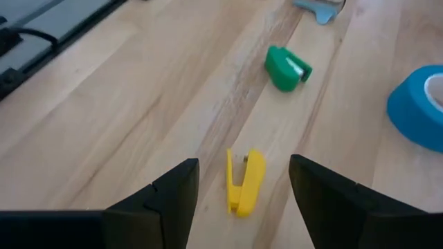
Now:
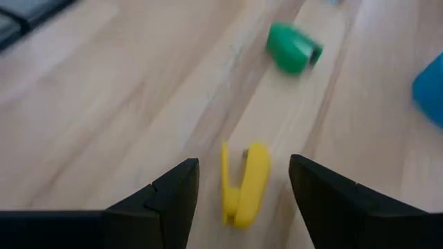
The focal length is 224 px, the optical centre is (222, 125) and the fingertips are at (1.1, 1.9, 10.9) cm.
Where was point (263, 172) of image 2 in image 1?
[259, 173]
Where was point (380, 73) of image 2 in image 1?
[361, 89]
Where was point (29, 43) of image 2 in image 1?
[59, 59]
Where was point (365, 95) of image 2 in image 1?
[348, 107]
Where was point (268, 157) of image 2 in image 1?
[264, 161]
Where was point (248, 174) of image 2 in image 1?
[247, 175]
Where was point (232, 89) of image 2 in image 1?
[235, 103]
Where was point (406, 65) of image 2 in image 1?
[384, 82]
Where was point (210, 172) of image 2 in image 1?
[217, 173]
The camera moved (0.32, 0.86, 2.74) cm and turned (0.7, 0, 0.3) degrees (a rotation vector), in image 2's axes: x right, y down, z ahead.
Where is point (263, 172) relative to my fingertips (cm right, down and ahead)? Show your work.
Same point in image 1: (259, 173)
Lens distortion: small
With the camera's turn undone = (259, 173) rotated by (-0.7, 0, -0.3) degrees = (259, 176)
Parallax in x = 259 - 263 = -4 px, too small to triangulate
Estimated depth ~ 10.6 cm
Right of the camera = (x - centre x) * depth / focal length = (263 - 222) * 10.6 / 224 = 1.9 cm
Down from the camera = (y - centre y) * depth / focal length = (172 - 125) * 10.6 / 224 = 2.2 cm
Offset = (right, down, depth) - fingertips = (1.9, 2.2, 10.6) - (1.1, 1.9, 10.9) = (0.8, 0.3, -0.3) cm
Between the fingers? yes
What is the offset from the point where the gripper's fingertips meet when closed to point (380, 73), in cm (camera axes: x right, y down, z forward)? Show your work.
Same point in image 1: (361, 89)
Lens distortion: small
With the camera's turn undone = (361, 89) rotated by (-0.7, 0, -0.3) degrees = (361, 91)
Parallax in x = 361 - 380 = -19 px
Pixels from centre = 361 - 222 = 139 px
Depth = (focal length * move right - pixels from centre * move ahead) / parallax = (224 * 0.32 - 139 * 2.74) / (-19) = (71.68 - 380.86) / (-19) = -309.18 / (-19) = 16.3 cm
Right of the camera ~ 11.7 cm
Down from the camera ~ -3.8 cm
Offset = (right, down, depth) - fingertips = (11.7, -3.8, 16.3) - (1.1, 1.9, 10.9) = (10.6, -5.7, 5.4) cm
Between the fingers? no
